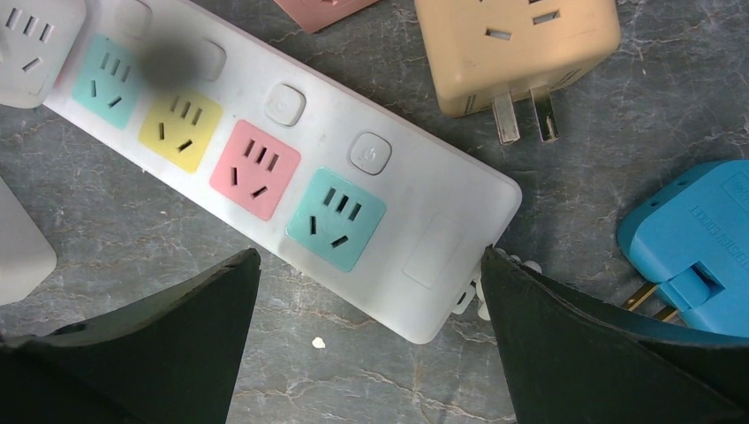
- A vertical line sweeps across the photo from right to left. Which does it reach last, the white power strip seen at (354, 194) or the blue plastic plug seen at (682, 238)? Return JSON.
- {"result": "the white power strip"}
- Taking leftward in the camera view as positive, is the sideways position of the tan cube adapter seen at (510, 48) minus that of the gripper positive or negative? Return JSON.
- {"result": "negative"}
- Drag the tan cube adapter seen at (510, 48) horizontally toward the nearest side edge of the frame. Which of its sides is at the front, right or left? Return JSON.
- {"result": "right"}
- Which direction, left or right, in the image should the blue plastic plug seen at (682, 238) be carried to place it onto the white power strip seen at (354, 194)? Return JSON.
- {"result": "left"}
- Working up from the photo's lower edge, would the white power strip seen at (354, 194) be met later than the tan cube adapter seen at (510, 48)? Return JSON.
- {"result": "no"}
